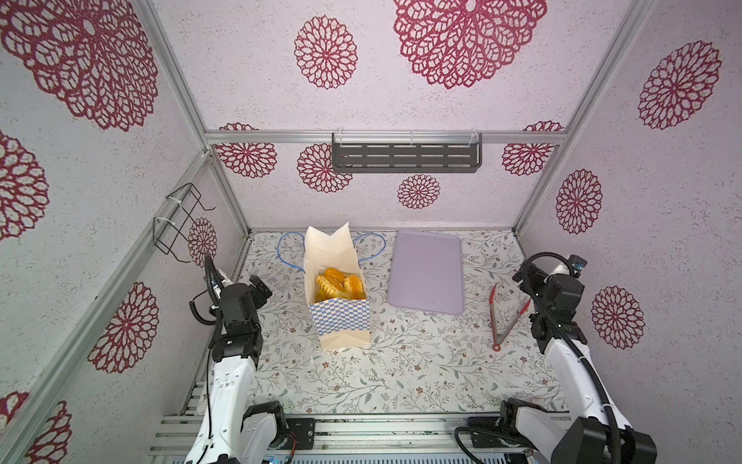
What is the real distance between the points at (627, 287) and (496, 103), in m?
0.639
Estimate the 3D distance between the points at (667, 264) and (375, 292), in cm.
77.4
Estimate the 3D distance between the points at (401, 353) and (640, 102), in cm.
91.9
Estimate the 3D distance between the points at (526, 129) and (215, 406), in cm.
112.3
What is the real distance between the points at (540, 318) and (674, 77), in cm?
61.6
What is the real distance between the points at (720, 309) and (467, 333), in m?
0.549
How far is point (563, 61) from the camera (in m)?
0.804
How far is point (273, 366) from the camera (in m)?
0.872
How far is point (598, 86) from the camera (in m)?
0.820
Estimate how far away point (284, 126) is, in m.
0.932
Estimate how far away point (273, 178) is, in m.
1.088
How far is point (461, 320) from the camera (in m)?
0.976
